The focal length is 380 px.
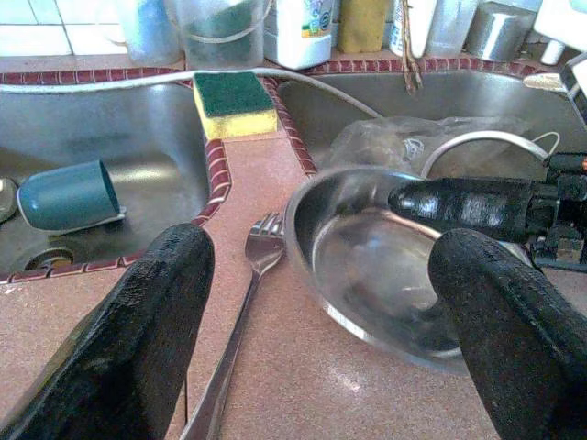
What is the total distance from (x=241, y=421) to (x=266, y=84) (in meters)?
0.379

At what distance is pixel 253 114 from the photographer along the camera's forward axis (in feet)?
1.114

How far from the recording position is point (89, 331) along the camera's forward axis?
6.1 centimetres

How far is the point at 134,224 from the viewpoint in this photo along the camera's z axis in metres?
0.469

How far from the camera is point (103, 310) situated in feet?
0.214

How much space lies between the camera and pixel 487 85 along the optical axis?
22.54 inches

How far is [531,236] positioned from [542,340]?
0.146 m

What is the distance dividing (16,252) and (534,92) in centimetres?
71.1

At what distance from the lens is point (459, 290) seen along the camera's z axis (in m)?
0.089

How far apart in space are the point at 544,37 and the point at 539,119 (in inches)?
5.29

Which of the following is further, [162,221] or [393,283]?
[162,221]

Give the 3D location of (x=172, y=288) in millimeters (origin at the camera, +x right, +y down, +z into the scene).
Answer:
(-25, 14, 74)

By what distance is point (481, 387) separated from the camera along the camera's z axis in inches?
3.15

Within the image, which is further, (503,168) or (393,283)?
(503,168)

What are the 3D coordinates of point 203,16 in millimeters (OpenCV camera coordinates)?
(-105, -222, 408)

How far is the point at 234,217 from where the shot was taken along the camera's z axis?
0.258 m

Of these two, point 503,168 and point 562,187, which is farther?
point 503,168

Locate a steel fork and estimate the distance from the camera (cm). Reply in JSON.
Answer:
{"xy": [261, 252], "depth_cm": 23.3}
